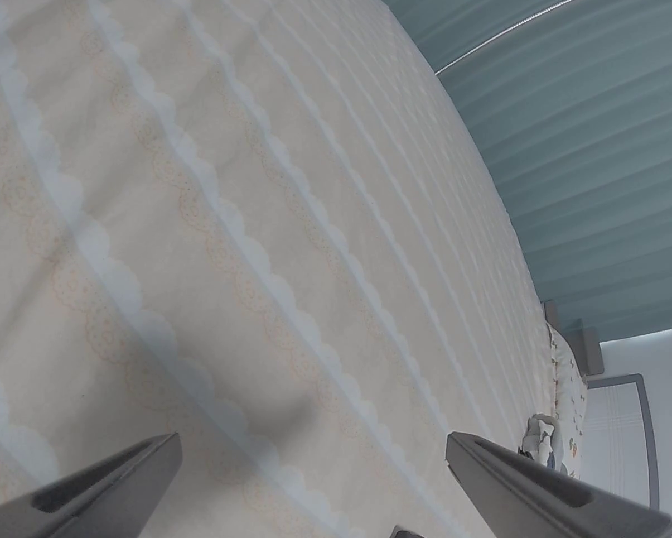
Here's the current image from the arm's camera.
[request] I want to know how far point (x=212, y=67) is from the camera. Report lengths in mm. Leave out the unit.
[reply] 190
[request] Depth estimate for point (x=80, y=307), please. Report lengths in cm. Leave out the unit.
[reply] 9.7
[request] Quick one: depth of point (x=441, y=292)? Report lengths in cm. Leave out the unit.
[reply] 35.4
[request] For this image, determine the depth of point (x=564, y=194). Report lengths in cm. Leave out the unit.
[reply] 116.7
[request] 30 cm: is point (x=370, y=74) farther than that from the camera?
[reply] Yes
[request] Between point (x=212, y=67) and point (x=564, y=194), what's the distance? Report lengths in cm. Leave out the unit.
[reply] 153.9
